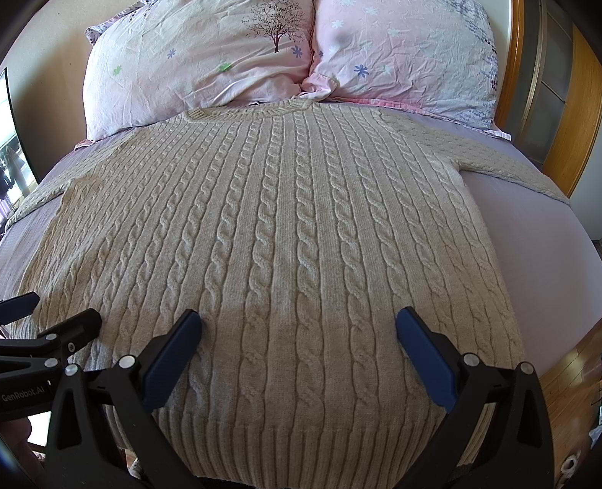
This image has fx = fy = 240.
Can you estimate how far the spot at (181,184) is from the spot at (358,293)?
Options: 93 millimeters | 178 millimeters | 340 millimeters
178 millimeters
Is the spot at (461,357) or the spot at (319,114) the nearer one?
Options: the spot at (461,357) | the spot at (319,114)
the spot at (461,357)
Which one is closer up, the spot at (181,184) or the spot at (246,393)?
Options: the spot at (181,184) | the spot at (246,393)
the spot at (246,393)
What's the distance from my viewpoint to the spot at (359,49)?
Options: 193 millimeters | 293 millimeters | 444 millimeters
293 millimeters
In three-dimensional space, how far apart are the spot at (359,49) and the spot at (246,393)?
Options: 250 millimeters | 470 millimeters
470 millimeters
Depth comparison between the spot at (358,293) and the spot at (184,216): which is farther?
Options: the spot at (184,216) | the spot at (358,293)
the spot at (184,216)
